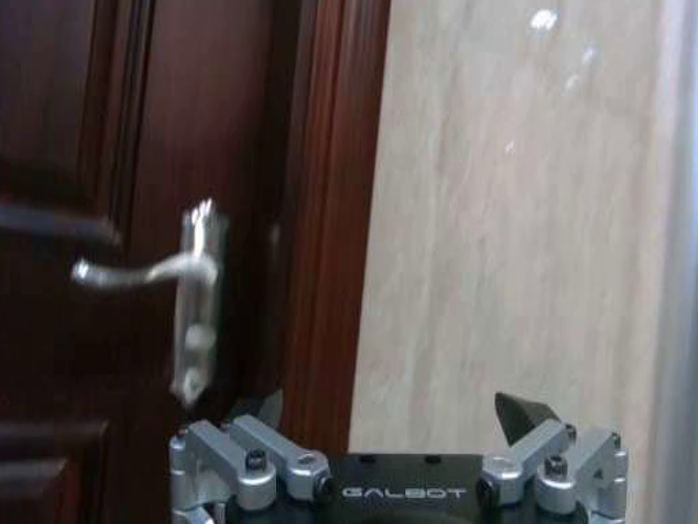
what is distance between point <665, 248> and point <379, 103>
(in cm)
49.1 cm.

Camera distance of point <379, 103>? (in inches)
15.3 in.

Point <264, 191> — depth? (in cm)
42.5 cm.

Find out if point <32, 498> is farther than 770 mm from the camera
No.

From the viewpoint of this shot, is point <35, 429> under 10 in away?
No.

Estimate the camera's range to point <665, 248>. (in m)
0.616 m.

